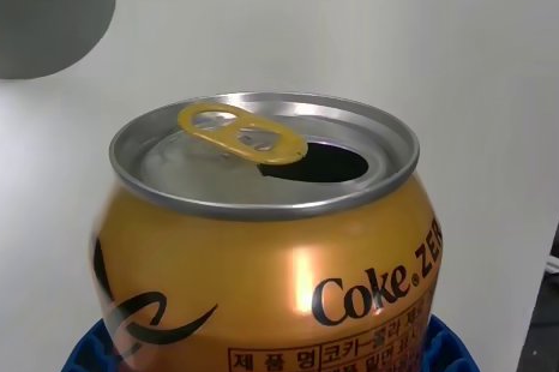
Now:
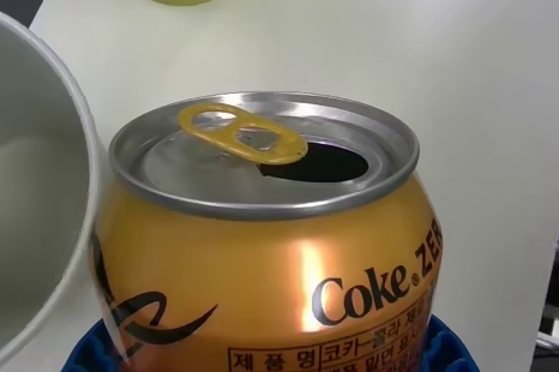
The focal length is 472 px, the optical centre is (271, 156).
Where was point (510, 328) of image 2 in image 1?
[538, 163]
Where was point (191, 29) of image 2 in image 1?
out of view
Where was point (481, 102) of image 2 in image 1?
out of view
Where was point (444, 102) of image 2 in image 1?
out of view
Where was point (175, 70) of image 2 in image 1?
out of view
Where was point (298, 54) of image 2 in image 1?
out of view
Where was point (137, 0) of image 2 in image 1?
out of view
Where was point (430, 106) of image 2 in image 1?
out of view
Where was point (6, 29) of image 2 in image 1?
out of view
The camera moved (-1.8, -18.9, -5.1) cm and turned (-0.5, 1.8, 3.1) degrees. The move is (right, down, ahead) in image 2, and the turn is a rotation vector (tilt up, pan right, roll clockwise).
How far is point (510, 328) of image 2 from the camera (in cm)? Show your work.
Same point in image 1: (538, 163)
Lens distortion: small
Without the rotation = (538, 163) rotated by (0.5, -1.8, -3.1) degrees = (519, 145)
Shift in y = 145 - 328 = -183 px
Pixels from centre = 145 - 156 = -11 px
Depth = (focal length * move down - pixels from centre * move ahead) / shift = (472 * (-18.9) - (-11) * (-5.1)) / (-183) = (-8920.8 - 56.1) / (-183) = -8976.9 / (-183) = 49.1 cm
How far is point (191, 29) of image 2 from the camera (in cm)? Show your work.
Same point in image 1: out of view, so can't triangulate
Depth by eye: about 50.8 cm
